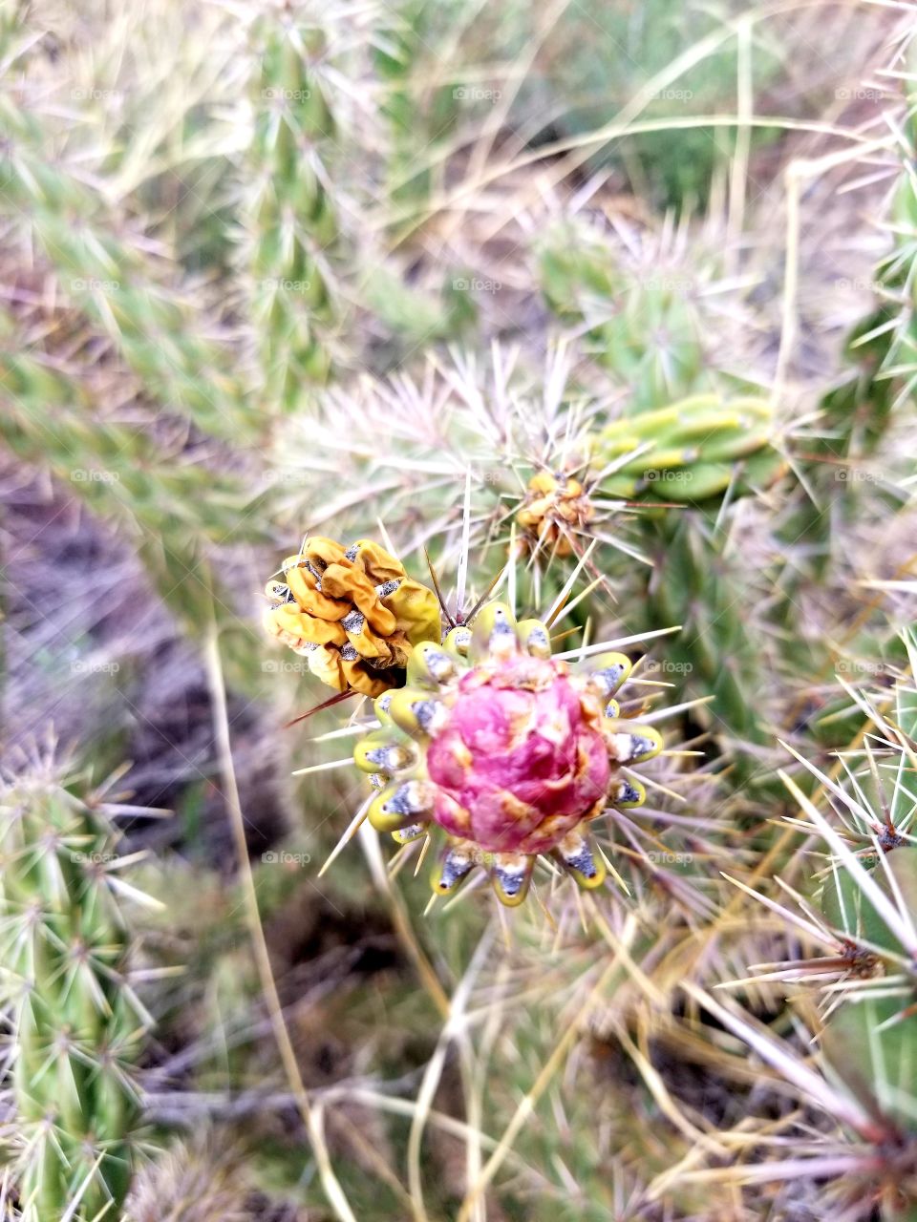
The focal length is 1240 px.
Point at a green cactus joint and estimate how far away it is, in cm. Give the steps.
Location: (291, 212)
Edge pixels: (287, 21), (291, 406)
Apparent size = √((291 − 287)² + (406 − 21)²) = 385 px
Actual size ≈ 9.3 cm
Distance from the camera = focal length × actual size / apparent size = 1240 × 9.3 / 385 = 30.0 cm
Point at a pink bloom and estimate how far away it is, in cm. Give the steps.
Location: (518, 756)
Edge pixels: (501, 852), (535, 659)
Apparent size = √((535 − 501)² + (852 − 659)²) = 196 px
Actual size ≈ 2.3 cm
Distance from the camera = focal length × actual size / apparent size = 1240 × 2.3 / 196 = 14.6 cm
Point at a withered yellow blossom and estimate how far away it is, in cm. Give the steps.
Location: (351, 614)
Edge pixels: (270, 580), (437, 642)
Apparent size = √((437 − 270)² + (642 − 580)²) = 178 px
Actual size ≈ 2.5 cm
Distance from the camera = focal length × actual size / apparent size = 1240 × 2.5 / 178 = 17.4 cm
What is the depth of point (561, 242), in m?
0.30
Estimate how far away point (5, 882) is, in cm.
24.2
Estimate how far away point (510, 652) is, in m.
0.15
